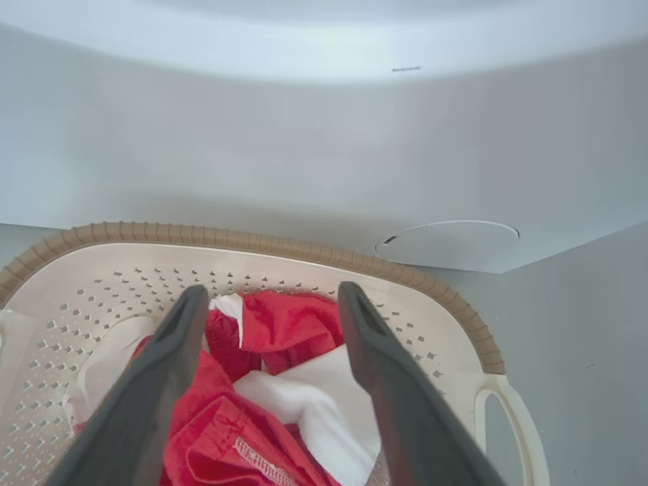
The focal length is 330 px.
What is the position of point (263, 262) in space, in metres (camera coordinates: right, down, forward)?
(-0.039, 0.013, 0.211)

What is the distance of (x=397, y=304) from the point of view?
0.743 feet

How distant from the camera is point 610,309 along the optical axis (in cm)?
48.1

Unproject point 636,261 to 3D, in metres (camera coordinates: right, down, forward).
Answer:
(0.470, 0.028, 0.527)

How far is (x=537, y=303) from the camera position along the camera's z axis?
0.438m

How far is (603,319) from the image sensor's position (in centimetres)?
47.0

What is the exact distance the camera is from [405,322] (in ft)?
0.740

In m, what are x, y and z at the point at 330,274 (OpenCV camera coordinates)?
(0.004, 0.021, 0.221)

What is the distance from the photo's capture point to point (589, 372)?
1.434ft

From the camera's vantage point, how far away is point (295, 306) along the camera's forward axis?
0.227 metres

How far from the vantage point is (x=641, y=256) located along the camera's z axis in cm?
53.4

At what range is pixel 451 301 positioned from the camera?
0.208m
